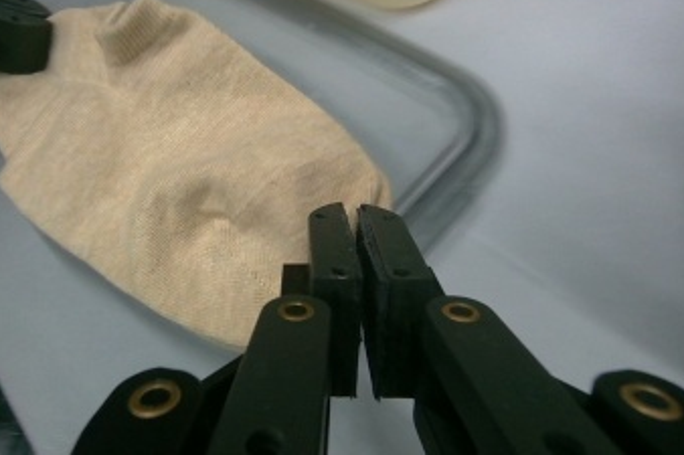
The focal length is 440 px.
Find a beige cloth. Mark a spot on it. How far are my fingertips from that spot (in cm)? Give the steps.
Where the fingertips would meet: at (347, 237), depth ≈ 11.2 cm
Beige cloth: at (179, 158), depth ≈ 12.9 cm
Forward = object depth − fingertip depth = 12.9 − 11.2 = 1.7 cm
Right of the fingertips ≈ -4.8 cm
Down from the fingertips ≈ -2.2 cm
Total distance = √(forward² + right² + down²) = √(1.7² + (-4.8)² + (-2.2)²) = 5.5 cm
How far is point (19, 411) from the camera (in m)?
0.12
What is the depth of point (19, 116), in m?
0.16
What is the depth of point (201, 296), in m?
0.11
